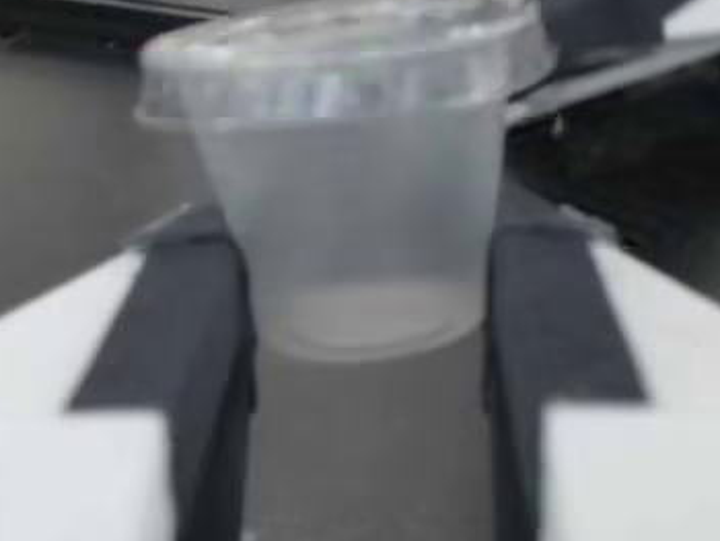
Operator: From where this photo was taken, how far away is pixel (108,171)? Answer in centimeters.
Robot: Roughly 52 cm.
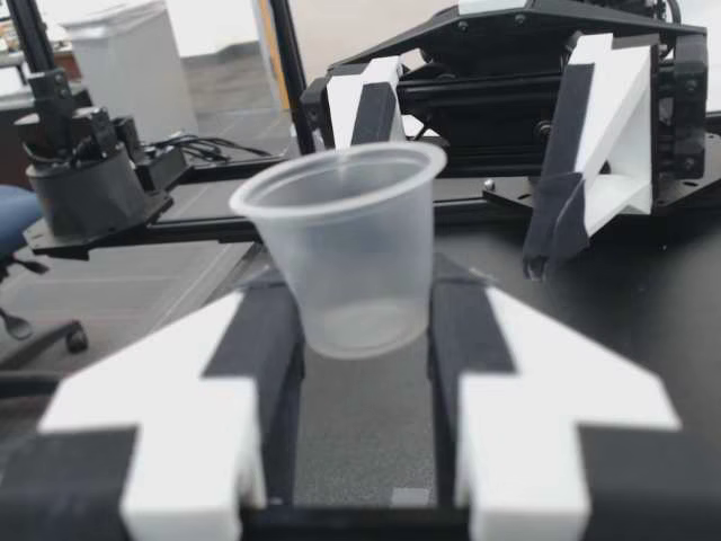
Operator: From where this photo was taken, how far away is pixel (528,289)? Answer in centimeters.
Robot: Roughly 51 cm.
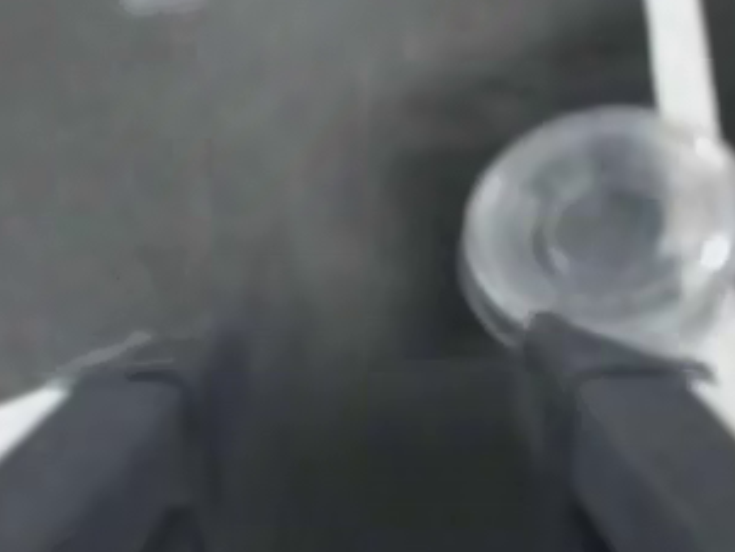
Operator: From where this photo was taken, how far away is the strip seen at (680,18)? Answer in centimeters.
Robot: Roughly 31 cm.
